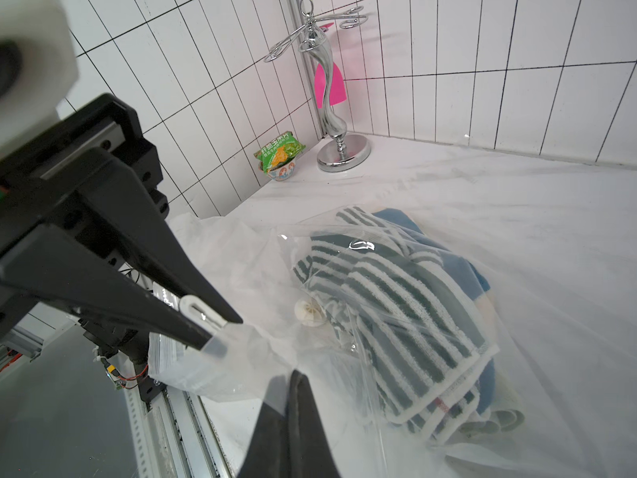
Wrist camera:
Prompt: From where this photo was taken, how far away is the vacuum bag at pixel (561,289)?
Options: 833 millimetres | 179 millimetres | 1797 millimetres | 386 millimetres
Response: 386 millimetres

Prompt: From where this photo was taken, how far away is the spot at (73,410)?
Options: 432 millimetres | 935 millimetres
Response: 432 millimetres

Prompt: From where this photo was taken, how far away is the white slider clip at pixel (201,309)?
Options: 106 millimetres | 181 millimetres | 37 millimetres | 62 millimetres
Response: 106 millimetres

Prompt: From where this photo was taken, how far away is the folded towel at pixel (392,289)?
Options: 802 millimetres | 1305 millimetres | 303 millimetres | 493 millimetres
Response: 303 millimetres

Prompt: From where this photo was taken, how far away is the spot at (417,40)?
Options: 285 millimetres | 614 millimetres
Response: 614 millimetres

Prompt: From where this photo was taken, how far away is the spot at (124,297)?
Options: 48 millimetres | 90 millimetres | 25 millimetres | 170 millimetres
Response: 90 millimetres

